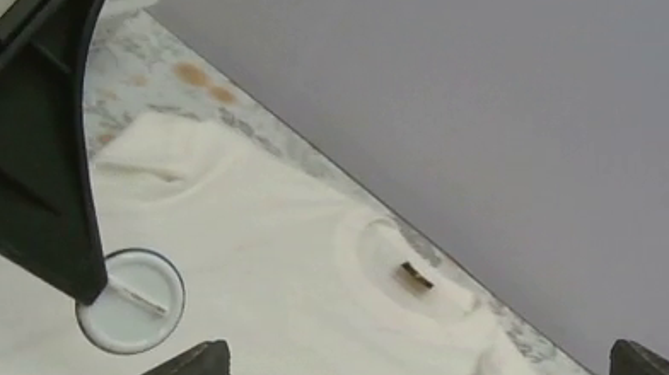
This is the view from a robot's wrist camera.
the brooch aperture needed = 3.2 cm
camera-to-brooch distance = 26.4 cm
